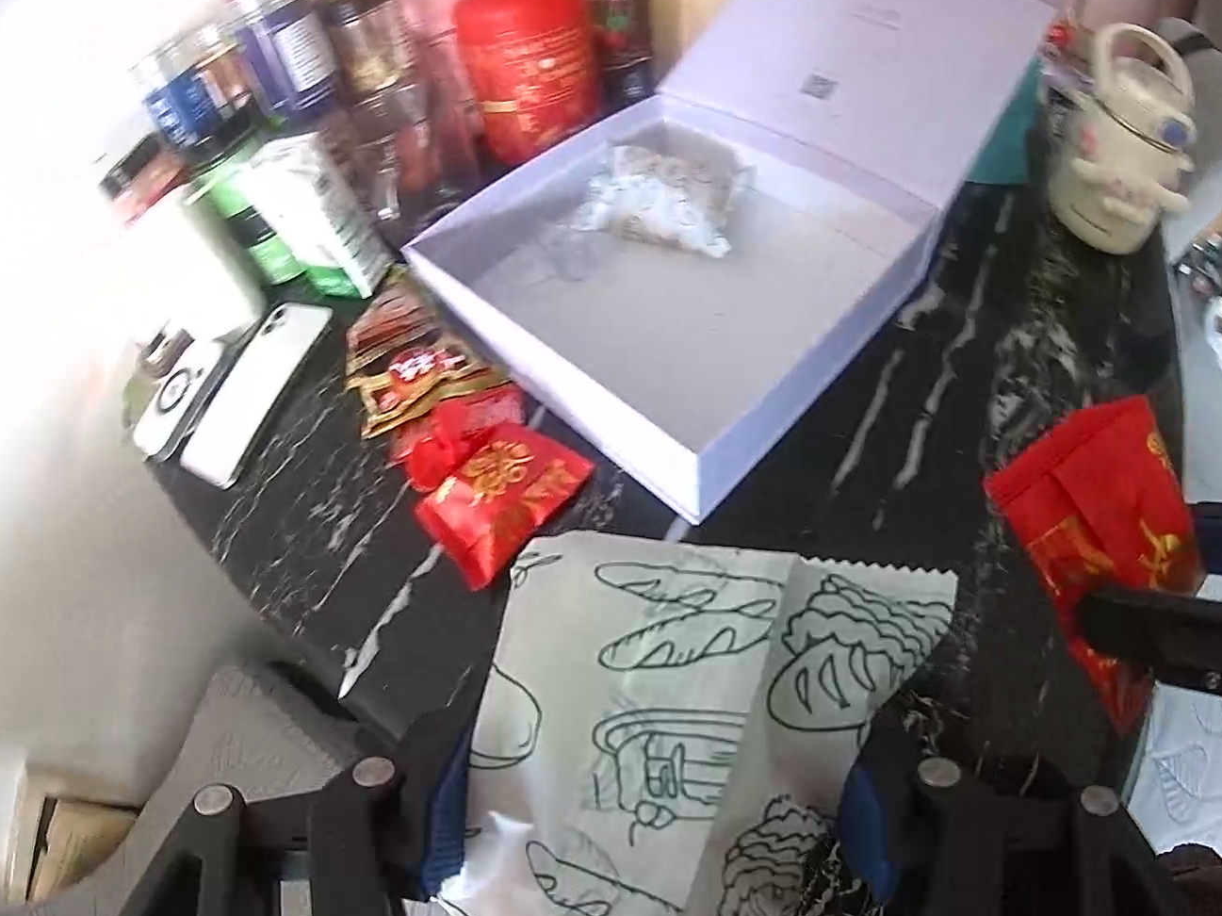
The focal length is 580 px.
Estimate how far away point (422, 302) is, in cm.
29.8
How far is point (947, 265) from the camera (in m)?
0.333
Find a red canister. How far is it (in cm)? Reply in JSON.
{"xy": [522, 30], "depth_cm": 28.9}
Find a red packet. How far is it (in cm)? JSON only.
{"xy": [522, 477], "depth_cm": 26.3}
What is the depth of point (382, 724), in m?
0.239
